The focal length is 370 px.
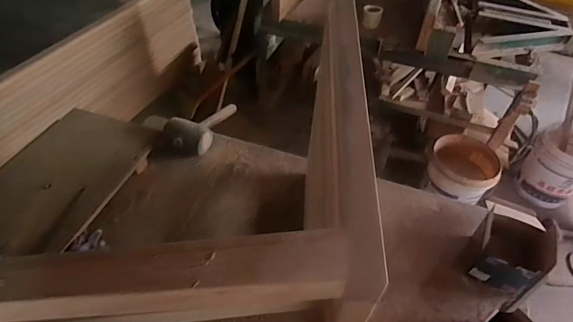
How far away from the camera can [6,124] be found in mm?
1445

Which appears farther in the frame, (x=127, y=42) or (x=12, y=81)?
(x=127, y=42)

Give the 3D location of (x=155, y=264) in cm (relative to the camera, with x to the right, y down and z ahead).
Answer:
(-9.5, 7.5, 26.6)

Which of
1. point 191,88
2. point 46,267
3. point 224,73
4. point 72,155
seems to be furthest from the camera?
point 191,88

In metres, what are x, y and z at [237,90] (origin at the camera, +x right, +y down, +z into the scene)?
(-0.279, -0.400, 2.084)

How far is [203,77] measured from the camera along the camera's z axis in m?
2.384

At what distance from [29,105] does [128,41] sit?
23.00 inches

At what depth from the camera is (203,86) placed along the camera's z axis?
2402mm

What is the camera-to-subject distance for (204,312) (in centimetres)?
27.3

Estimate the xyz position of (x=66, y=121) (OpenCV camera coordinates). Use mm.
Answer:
(-666, -118, 1110)

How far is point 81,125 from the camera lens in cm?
110.0

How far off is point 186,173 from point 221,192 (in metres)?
0.127

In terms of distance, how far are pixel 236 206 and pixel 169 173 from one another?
23.3cm

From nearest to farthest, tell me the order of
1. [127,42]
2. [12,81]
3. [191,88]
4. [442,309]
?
[442,309] → [12,81] → [127,42] → [191,88]

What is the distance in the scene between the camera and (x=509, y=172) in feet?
6.762

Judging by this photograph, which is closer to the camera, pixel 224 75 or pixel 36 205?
pixel 36 205

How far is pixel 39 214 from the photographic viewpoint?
0.922 m

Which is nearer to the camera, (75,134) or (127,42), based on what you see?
(75,134)

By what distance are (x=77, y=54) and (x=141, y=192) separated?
3.412 feet

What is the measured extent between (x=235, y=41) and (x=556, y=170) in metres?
1.763

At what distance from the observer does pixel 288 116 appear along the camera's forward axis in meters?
2.090

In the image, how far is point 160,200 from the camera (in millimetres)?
1032

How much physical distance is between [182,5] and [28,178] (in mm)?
1444
